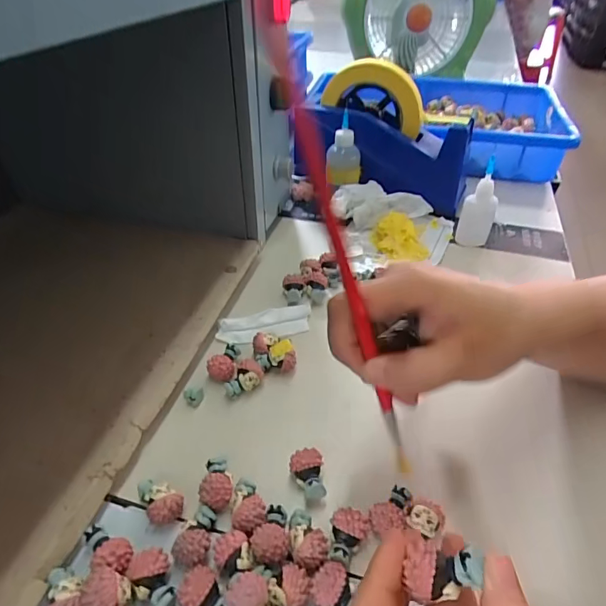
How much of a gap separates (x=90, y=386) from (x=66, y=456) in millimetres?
54

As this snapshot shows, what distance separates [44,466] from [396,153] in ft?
1.512

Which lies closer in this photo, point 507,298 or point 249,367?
point 507,298

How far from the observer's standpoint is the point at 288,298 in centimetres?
39.0

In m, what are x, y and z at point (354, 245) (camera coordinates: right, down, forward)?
(0.052, -0.058, 0.449)

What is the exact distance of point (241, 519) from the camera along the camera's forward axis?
0.771 feet

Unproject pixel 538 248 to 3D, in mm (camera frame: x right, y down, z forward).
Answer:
(249, -58, 470)

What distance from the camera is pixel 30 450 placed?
0.271 metres

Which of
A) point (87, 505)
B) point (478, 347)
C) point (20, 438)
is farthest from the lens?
point (20, 438)

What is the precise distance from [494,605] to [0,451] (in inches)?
10.98

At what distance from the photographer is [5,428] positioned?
0.941 ft

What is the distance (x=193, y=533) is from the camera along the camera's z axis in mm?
227

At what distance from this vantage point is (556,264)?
0.455 m

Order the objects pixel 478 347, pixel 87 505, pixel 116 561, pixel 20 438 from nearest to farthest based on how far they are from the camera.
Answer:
pixel 478 347 < pixel 116 561 < pixel 87 505 < pixel 20 438

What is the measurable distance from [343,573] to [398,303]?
133 millimetres

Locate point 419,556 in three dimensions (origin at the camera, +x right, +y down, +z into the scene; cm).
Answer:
(4.2, 9.1, 16.0)

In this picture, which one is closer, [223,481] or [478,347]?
[478,347]

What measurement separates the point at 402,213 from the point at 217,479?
0.341 meters

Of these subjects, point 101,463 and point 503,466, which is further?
point 503,466

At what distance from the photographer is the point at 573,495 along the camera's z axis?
281 millimetres

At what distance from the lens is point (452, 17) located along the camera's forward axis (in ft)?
2.760

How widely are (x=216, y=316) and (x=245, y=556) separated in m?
0.187

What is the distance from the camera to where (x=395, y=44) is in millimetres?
945
